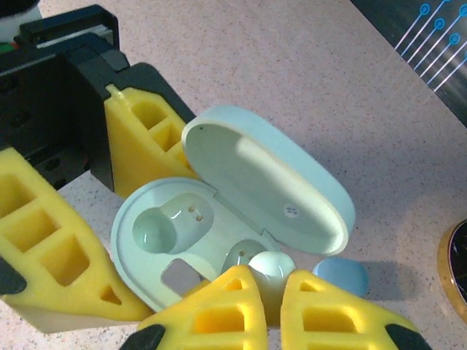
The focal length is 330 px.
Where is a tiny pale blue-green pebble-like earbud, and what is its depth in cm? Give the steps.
Pixel: (345, 273)
Endpoints: (320, 262), (368, 283)
Apparent span = sqrt((368 - 320)**2 + (283 - 262)**2) = 52 px
Real span ~ 5.7 cm
Distance = focal length * real span / apparent span = 330 * 5.7 / 52 = 36.2 cm
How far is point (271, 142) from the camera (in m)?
0.084
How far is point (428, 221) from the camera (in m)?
0.441
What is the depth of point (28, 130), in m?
0.116
